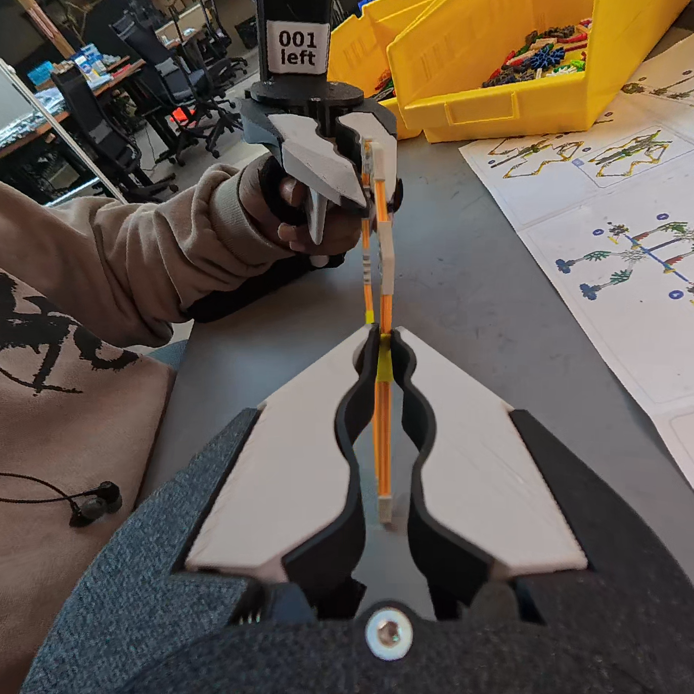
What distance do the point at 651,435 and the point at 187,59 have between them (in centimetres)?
526.4

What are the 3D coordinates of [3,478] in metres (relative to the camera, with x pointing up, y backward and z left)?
(-0.074, -0.242, 0.186)

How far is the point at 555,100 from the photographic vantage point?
0.348m

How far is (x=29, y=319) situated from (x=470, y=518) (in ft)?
1.134

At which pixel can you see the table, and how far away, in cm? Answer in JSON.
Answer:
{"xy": [481, 308], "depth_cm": 27.5}

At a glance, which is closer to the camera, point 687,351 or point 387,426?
point 387,426

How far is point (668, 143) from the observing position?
0.979ft

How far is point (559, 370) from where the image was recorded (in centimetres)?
21.5

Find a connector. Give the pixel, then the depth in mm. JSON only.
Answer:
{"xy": [386, 256], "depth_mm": 142}

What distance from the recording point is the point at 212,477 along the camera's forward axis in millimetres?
80

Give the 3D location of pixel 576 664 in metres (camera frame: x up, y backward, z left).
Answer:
(-0.038, -0.044, -0.028)

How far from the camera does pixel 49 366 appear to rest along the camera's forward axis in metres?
0.298

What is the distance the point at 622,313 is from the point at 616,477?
102mm

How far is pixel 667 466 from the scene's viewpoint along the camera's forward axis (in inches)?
6.27

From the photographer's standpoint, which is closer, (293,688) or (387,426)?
(293,688)

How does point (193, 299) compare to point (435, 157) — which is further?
point (435, 157)

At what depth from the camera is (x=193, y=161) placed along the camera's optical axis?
4.423 metres

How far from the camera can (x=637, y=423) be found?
0.580 ft

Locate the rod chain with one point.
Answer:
(382,303)

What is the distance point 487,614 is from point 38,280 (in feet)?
1.447
